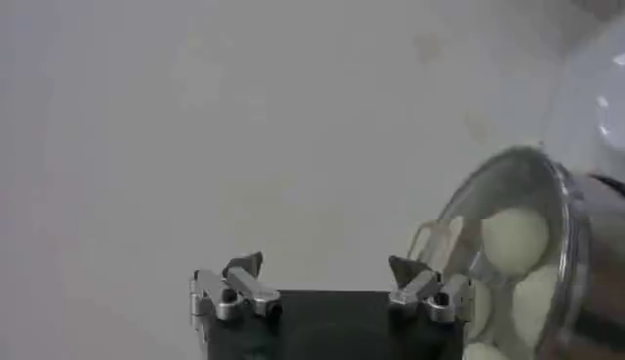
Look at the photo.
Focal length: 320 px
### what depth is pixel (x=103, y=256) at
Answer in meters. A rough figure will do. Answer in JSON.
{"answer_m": 0.68}

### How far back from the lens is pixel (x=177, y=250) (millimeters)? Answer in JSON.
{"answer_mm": 682}

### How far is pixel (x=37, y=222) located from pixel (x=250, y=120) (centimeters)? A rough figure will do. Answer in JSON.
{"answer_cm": 50}

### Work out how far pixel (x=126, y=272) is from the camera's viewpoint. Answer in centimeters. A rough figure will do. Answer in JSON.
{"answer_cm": 67}

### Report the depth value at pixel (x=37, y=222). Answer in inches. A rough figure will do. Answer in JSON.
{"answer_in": 27}

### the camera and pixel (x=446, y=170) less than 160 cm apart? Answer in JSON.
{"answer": true}

